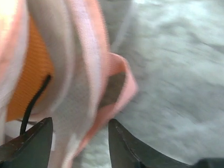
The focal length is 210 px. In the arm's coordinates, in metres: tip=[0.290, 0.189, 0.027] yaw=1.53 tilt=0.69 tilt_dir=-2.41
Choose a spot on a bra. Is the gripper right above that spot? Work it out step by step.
Bra: pixel (35, 72)
Going straight down, the gripper lands at: (85, 118)
Gap right in the picture: about -0.029 m
Gap up in the picture: about 0.035 m
Picture right, in the arm's axes = (cos(yaw), sin(yaw)) = (cos(1.53), sin(1.53)) = (0.041, 0.999)
Picture up, in the arm's axes = (-sin(yaw), cos(yaw)) = (-0.999, 0.041)
Move = gap right * picture right + gap up * picture up = -0.029 * (0.041, 0.999) + 0.035 * (-0.999, 0.041) = (-0.036, -0.028) m
New position = tip + move = (0.290, 0.189) + (-0.036, -0.028) = (0.254, 0.161) m
Distance to move = sqrt((-0.036)^2 + (-0.028)^2) = 0.046 m
Lined up (within 0.02 m)? 0.046 >= 0.02, so no
